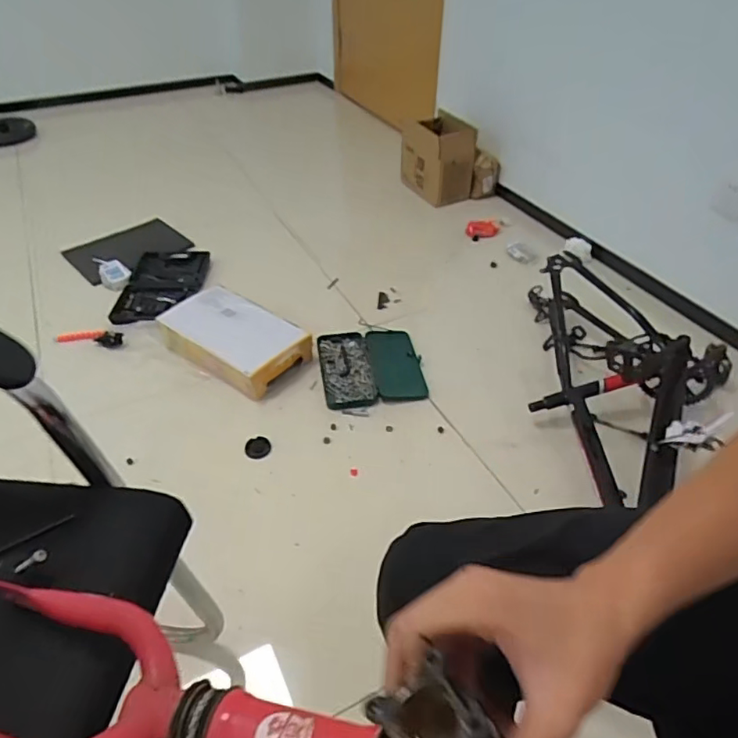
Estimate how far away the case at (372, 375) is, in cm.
137.4
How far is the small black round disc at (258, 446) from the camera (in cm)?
119.2
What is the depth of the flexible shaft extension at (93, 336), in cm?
144.8
